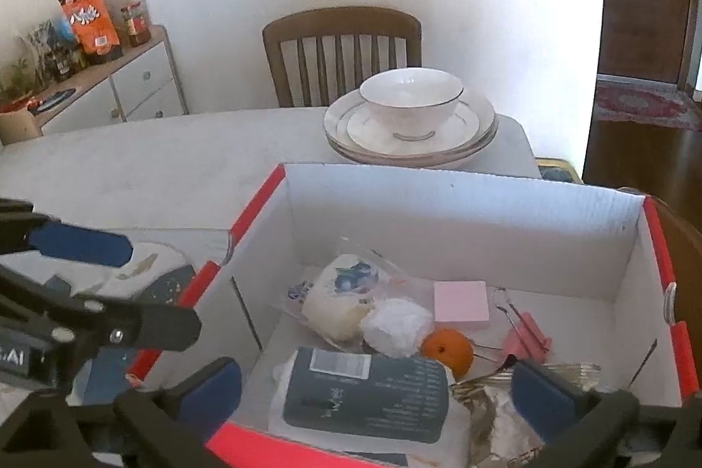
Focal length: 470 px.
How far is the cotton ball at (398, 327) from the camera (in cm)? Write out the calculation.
Actual size: about 4.0 cm
Endpoints: (372, 310), (421, 343)
Apparent size = sqrt((421 - 372)^2 + (343 - 310)^2) = 59 px
Depth = focal length * actual size / apparent size = 470 * 4.0 / 59 = 31.9 cm
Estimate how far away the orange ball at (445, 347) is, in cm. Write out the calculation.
Actual size: about 3.5 cm
Endpoints: (430, 335), (470, 366)
Apparent size = sqrt((470 - 430)^2 + (366 - 335)^2) = 51 px
Depth = focal length * actual size / apparent size = 470 * 3.5 / 51 = 32.3 cm
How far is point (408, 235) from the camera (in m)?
0.37
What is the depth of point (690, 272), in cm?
34.5
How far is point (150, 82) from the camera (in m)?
1.22
